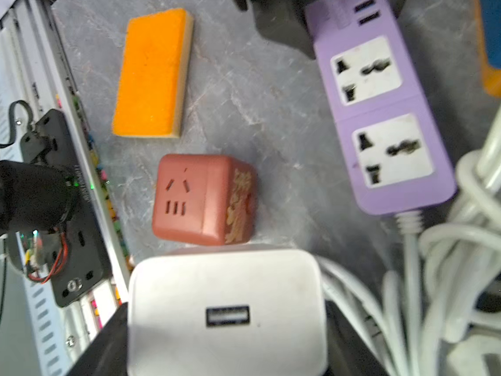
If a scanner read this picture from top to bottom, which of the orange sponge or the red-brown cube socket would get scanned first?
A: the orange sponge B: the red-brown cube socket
A

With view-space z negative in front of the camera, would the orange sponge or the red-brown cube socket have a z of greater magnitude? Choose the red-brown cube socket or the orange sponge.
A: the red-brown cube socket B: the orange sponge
B

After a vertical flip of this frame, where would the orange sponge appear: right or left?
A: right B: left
B

